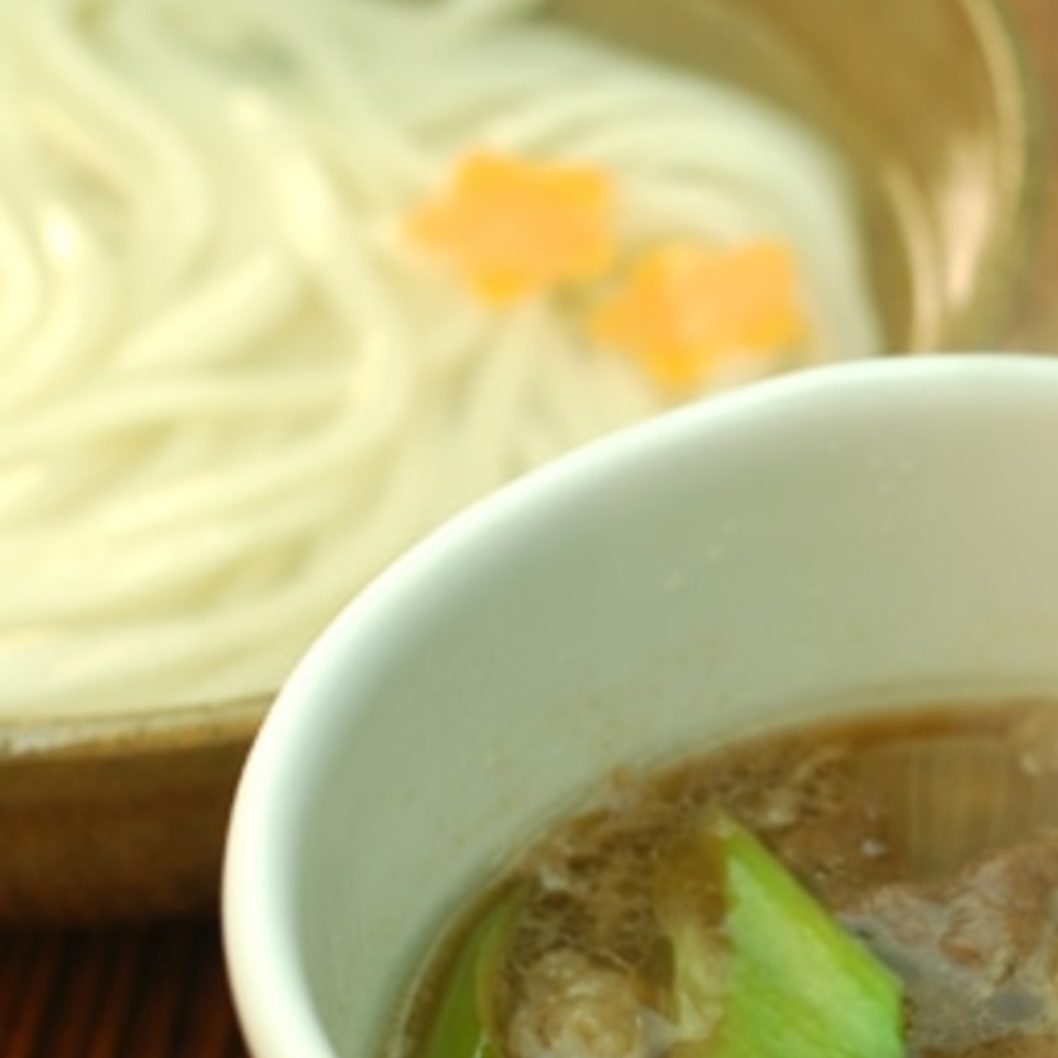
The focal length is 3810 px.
Question: For this image, determine the depth of the orange star-shaped carrot at pixel (704, 310). (in centimetres) Leave out the unit.
Answer: 44

